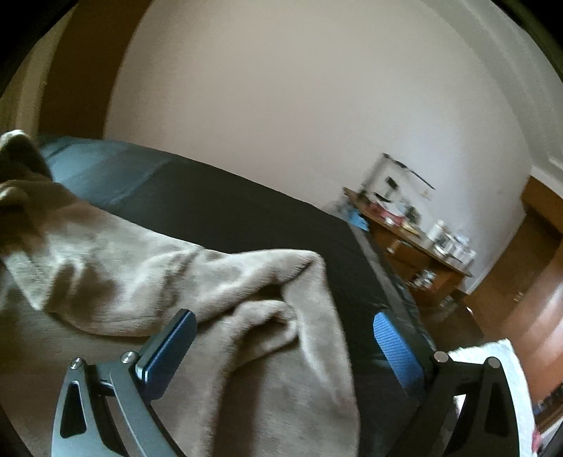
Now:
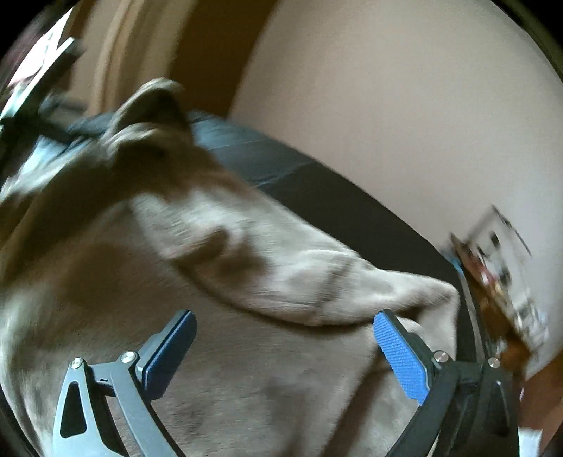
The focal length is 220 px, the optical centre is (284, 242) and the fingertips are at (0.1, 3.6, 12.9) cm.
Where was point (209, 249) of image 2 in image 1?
[57, 291]
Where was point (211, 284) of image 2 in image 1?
[71, 322]
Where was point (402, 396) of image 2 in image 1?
[298, 377]
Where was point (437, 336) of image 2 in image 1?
[309, 310]
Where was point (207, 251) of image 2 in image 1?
[56, 294]
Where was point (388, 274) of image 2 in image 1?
[236, 258]
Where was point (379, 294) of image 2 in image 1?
[227, 283]
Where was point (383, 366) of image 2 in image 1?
[256, 354]
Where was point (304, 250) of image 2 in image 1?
[145, 261]
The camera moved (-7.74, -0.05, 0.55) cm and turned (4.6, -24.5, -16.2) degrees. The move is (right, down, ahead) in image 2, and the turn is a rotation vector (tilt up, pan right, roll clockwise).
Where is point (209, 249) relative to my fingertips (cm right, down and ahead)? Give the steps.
In image 1: (57, 291)
Lens distortion: too large to triangulate
Depth: about 17.8 cm
Right of the camera: about -6.4 cm
Down from the camera: about 0.6 cm
From the fingertips = (right, down, depth) - fingertips = (-6.4, 0.6, 17.8) - (0.1, 3.6, 12.9) = (-6.5, -3.0, 4.9) cm
If I closed now, would that point be between the fingertips? no
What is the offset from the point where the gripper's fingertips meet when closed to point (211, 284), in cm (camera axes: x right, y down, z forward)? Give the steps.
In image 1: (71, 322)
Lens distortion: too large to triangulate
Depth: about 17.6 cm
Right of the camera: about -6.2 cm
Down from the camera: about 3.6 cm
From the fingertips = (right, down, depth) - fingertips = (-6.2, 3.6, 17.6) - (0.1, 3.6, 12.9) = (-6.3, 0.0, 4.7) cm
If I closed now, would that point be between the fingertips? no
